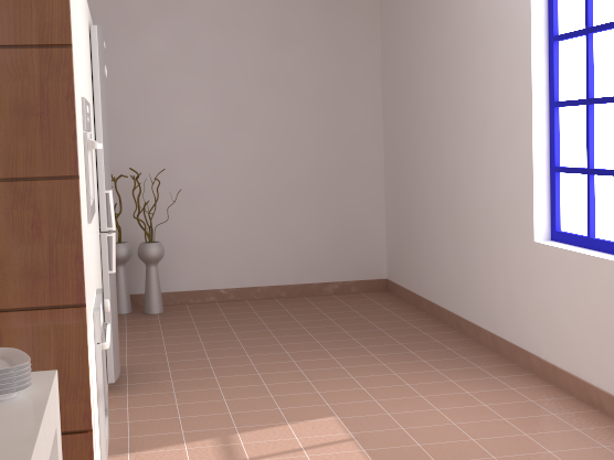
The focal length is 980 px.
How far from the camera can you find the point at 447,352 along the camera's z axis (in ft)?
19.0

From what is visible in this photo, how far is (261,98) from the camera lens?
782 centimetres

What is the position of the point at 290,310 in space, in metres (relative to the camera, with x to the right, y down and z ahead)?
(-0.12, 0.61, 7.37)

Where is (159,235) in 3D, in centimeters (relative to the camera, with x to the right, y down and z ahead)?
(-117, 4, 777)

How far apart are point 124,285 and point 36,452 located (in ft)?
19.2

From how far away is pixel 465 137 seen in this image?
611 cm

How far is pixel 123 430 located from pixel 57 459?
239 cm

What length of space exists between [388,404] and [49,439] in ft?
9.80

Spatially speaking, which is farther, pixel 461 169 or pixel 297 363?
pixel 461 169

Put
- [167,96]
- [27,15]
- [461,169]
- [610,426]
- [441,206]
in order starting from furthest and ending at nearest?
[167,96]
[441,206]
[461,169]
[610,426]
[27,15]

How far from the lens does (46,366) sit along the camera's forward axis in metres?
3.05

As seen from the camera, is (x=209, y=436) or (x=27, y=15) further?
(x=209, y=436)

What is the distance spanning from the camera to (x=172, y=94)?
7.70m

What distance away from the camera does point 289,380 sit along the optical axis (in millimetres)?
5270

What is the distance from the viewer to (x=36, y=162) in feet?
9.82

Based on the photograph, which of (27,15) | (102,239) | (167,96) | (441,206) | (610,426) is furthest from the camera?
(167,96)

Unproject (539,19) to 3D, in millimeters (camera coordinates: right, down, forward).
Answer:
(1207, -1095, 5056)

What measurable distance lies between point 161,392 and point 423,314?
248 centimetres

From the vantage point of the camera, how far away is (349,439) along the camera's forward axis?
4.21 m

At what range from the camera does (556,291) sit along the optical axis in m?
4.93

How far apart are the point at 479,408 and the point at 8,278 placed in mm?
2447

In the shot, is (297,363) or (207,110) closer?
(297,363)

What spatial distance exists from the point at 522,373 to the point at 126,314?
10.9ft
